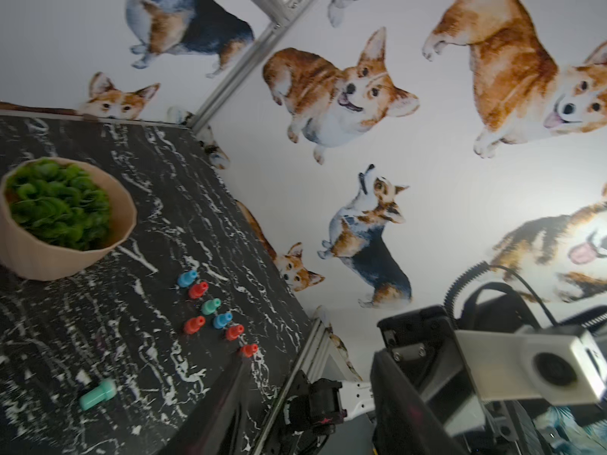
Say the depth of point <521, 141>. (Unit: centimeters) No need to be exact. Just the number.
55
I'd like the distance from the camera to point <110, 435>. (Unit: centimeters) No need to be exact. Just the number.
37
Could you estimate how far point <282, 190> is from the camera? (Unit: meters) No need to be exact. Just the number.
0.81
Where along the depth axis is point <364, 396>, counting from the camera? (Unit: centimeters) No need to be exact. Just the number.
52
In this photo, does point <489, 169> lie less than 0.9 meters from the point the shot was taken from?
Yes
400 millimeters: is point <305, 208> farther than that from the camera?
Yes
